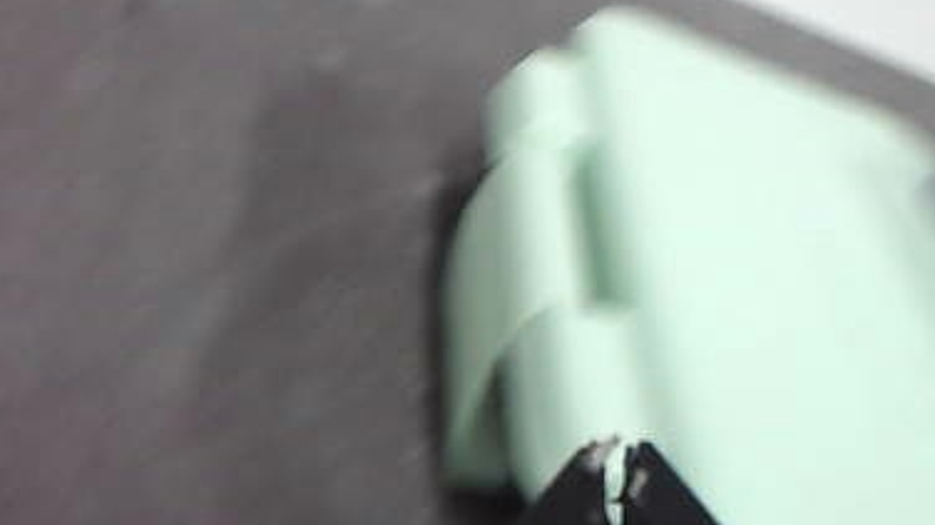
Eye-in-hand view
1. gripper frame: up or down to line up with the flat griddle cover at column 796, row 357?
You'd move down.
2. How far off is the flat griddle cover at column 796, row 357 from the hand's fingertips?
Estimated at 184 millimeters.
